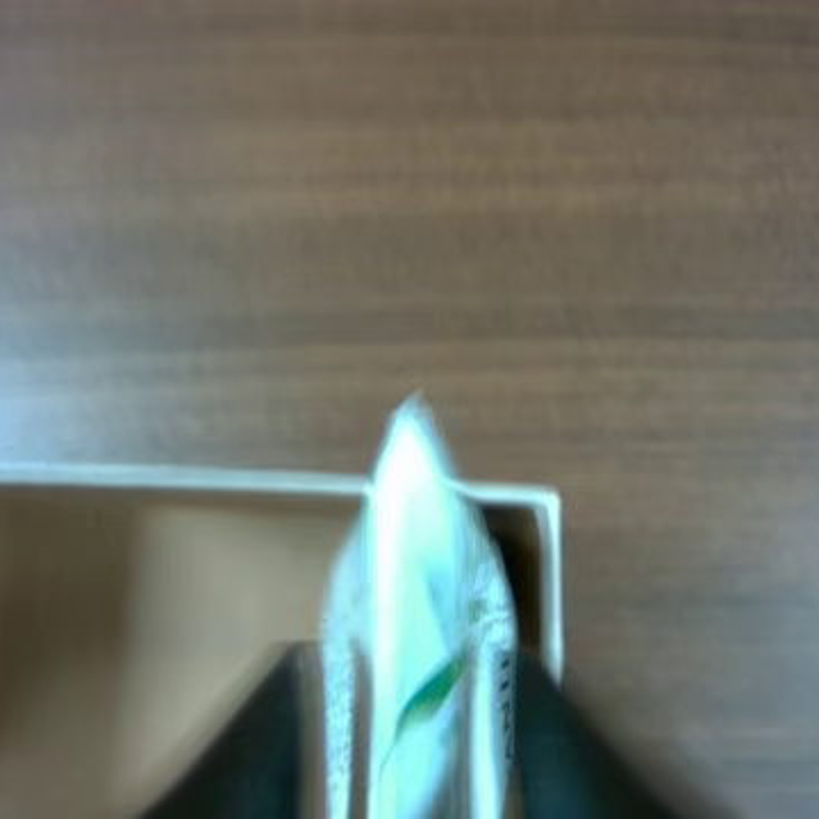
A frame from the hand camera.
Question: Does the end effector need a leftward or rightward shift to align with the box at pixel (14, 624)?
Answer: left

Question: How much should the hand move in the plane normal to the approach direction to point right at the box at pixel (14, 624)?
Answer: left by 5.9 inches, then down by 4.3 inches

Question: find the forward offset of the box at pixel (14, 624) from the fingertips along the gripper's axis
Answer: approximately 5.3 inches

